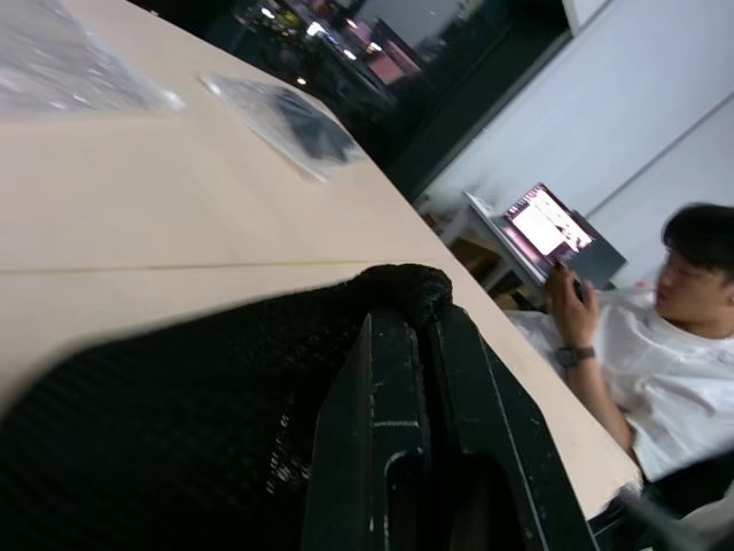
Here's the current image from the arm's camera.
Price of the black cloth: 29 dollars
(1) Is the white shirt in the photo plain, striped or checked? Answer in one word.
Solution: Plain
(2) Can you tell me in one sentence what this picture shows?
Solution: A tilted view shows a black gripper holding dark fabric over a pale table, with clear plastic bags on it and a person in a white shirt sitting nearby.
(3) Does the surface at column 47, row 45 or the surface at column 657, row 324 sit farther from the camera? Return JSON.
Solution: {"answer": "surface at column 657, row 324"}
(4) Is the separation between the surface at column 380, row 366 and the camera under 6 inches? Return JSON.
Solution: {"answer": true}
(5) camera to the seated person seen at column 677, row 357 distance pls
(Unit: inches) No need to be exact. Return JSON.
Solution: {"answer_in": 35}
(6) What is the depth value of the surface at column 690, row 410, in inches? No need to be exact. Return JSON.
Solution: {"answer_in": 33}
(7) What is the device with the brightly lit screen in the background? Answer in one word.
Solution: Laptop
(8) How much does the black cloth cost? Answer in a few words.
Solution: 29 dollars
